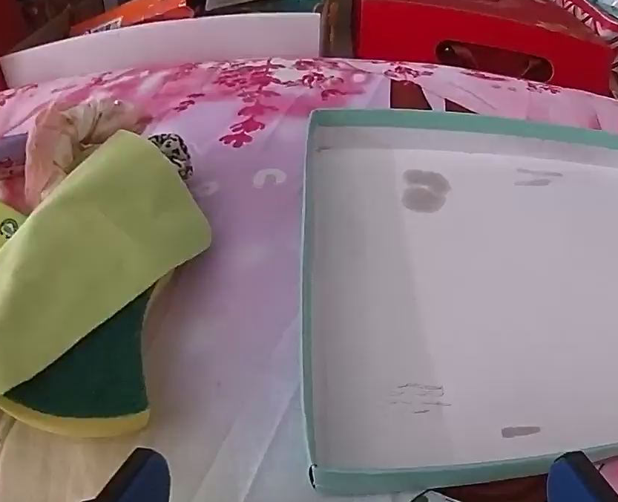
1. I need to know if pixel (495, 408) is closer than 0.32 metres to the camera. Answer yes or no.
yes
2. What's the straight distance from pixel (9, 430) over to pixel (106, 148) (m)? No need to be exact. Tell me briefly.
The distance from pixel (9, 430) to pixel (106, 148) is 0.15 metres.
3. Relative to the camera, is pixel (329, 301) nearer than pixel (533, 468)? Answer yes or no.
no
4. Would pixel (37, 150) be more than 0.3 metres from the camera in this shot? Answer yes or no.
no
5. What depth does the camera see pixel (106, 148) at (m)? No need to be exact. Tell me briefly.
The camera sees pixel (106, 148) at a depth of 0.23 metres.
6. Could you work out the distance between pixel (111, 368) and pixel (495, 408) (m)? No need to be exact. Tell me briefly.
A straight line from pixel (111, 368) to pixel (495, 408) would be 0.15 metres long.
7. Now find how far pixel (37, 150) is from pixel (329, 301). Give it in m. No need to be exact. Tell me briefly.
The distance from pixel (329, 301) to pixel (37, 150) is 0.18 metres.
